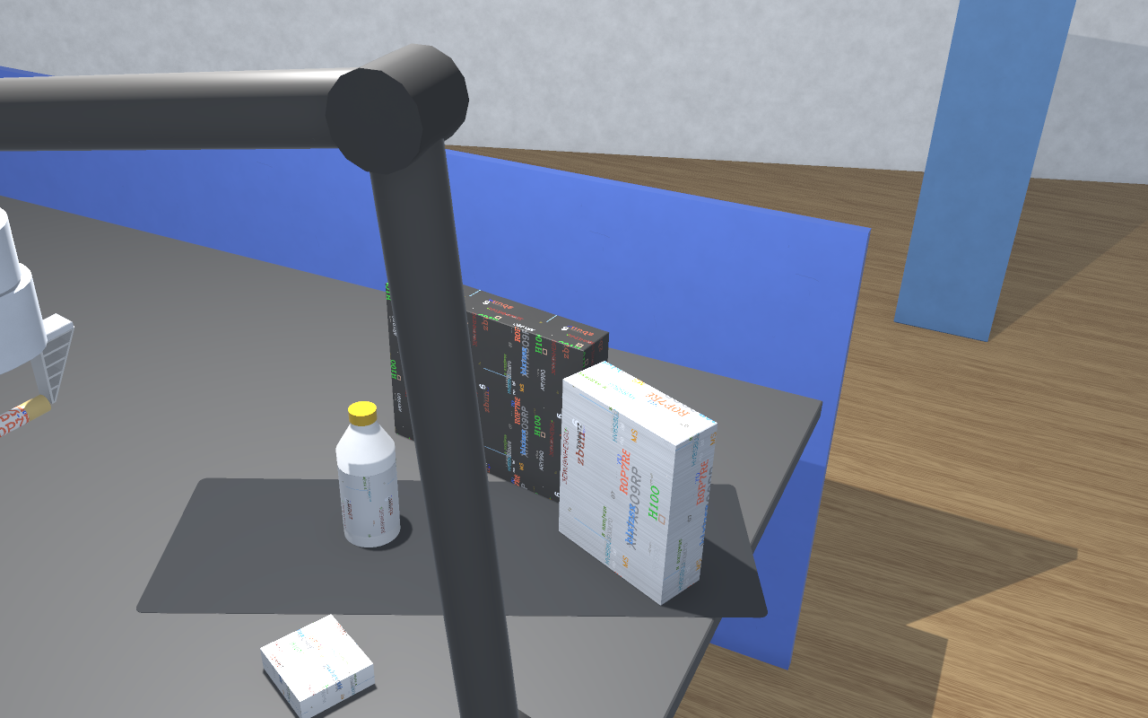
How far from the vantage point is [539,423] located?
3.942 feet

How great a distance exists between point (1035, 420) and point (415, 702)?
2.075m

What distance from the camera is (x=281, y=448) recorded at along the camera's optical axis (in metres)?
1.323

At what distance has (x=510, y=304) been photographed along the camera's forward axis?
3.972 feet

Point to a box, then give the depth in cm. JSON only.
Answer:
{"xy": [317, 667], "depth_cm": 96.6}

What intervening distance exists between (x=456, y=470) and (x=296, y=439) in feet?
2.526

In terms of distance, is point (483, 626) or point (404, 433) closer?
point (483, 626)

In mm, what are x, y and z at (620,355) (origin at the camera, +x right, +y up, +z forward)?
(70, 5, 1562)

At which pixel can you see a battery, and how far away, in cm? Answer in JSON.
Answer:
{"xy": [23, 414], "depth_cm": 76.2}

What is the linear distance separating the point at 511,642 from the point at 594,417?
0.243 metres

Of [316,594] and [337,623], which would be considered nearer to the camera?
[337,623]

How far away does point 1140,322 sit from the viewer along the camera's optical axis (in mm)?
3068

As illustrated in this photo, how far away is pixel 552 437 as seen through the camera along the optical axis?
119.9 cm

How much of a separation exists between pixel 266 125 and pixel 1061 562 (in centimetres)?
201.2

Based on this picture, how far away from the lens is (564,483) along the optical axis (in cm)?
115.2

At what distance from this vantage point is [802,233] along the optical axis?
4.762 ft

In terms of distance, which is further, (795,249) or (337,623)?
(795,249)

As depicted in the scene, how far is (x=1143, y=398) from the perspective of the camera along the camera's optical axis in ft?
8.790

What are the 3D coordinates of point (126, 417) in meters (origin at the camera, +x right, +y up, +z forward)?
(-0.600, -0.079, 1.374)
